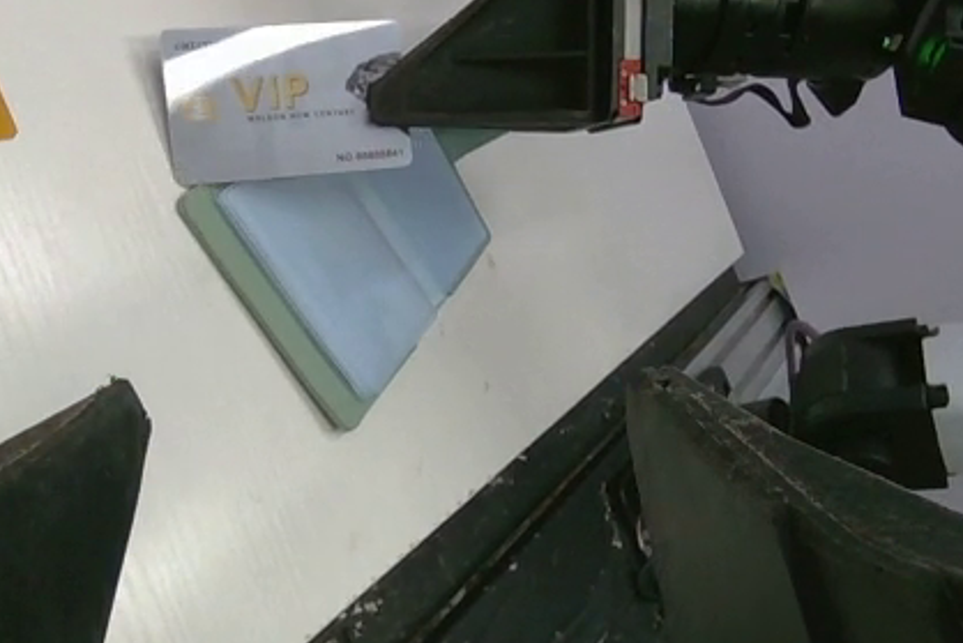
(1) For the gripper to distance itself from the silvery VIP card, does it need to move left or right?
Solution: Right.
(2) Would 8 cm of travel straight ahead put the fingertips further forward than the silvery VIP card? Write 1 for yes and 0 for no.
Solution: 0
